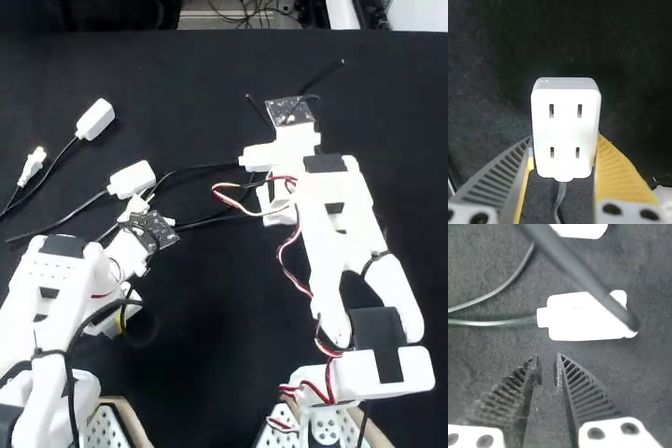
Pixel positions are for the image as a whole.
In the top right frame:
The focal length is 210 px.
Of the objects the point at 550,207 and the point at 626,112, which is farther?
the point at 550,207

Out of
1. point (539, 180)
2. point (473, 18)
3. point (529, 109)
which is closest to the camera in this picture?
point (473, 18)

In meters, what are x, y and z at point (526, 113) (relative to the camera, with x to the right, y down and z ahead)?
(-0.021, 0.001, 0.130)

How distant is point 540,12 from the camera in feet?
0.35

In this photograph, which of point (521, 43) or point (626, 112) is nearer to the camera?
point (521, 43)

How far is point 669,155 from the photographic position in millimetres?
149

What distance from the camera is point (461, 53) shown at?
4.41 inches

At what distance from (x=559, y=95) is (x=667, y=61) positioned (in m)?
0.07

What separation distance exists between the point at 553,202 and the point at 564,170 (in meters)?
0.06

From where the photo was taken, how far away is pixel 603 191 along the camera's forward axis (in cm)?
8.6

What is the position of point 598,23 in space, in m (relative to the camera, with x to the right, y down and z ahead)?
(0.020, -0.045, 0.109)

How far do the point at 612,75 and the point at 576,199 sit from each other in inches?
3.88

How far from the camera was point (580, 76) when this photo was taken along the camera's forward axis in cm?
12.2

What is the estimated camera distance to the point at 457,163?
0.14m

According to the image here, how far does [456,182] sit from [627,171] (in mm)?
122

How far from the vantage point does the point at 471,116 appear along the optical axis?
12.9cm

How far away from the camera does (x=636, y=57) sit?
0.12 meters
